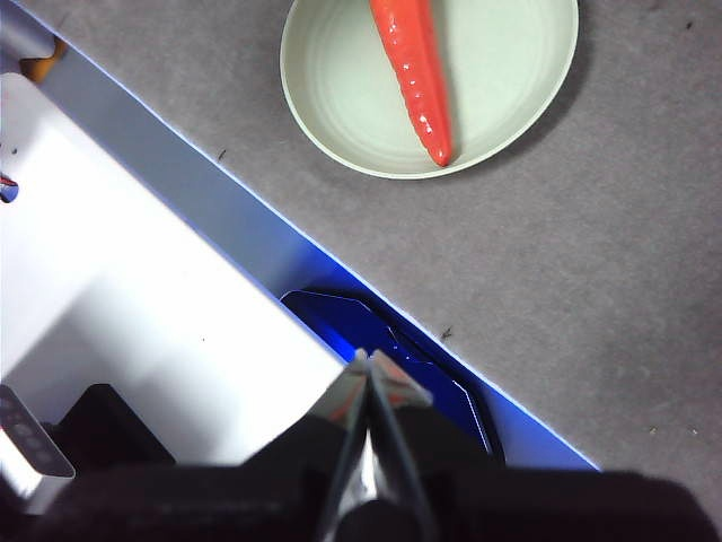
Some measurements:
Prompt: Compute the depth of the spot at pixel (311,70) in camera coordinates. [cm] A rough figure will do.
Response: The camera is 38 centimeters from the spot at pixel (311,70).

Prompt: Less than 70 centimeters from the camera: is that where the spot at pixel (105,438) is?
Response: yes

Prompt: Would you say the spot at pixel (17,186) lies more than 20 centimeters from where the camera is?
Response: yes

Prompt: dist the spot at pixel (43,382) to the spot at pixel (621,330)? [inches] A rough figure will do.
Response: I get 16 inches.

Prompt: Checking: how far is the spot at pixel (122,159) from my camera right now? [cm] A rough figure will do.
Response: Estimated at 42 centimeters.

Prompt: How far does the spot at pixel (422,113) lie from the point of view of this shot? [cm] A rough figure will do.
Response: Depth: 33 centimeters.

